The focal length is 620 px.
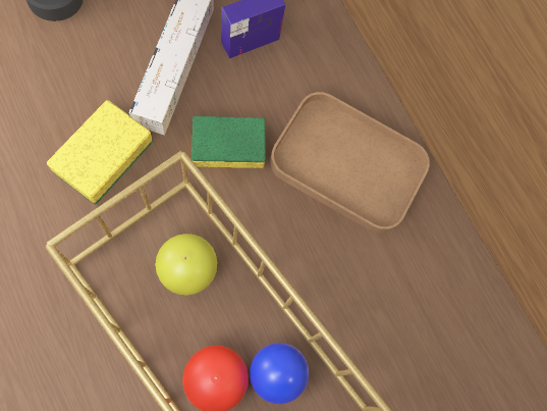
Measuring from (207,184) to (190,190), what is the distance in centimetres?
10.6

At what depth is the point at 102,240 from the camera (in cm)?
75.5

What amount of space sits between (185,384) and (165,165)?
239 millimetres

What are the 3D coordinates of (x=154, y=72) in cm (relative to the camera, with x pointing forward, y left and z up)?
(79.1, 15.1, 16.8)

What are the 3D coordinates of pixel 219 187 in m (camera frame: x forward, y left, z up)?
(0.798, 0.069, 0.024)

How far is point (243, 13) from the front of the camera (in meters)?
0.78

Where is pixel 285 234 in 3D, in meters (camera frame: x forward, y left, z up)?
(0.788, -0.015, -0.036)

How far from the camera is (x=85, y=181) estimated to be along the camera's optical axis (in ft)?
2.47

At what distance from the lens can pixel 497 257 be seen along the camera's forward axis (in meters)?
1.52

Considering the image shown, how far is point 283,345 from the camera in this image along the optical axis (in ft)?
2.30

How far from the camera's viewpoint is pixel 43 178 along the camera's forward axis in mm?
780

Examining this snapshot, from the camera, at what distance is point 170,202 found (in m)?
0.79

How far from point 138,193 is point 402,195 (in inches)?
13.42

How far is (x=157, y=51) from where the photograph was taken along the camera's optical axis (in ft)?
2.62

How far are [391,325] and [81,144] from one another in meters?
0.44

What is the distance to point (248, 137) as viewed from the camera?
79.2cm
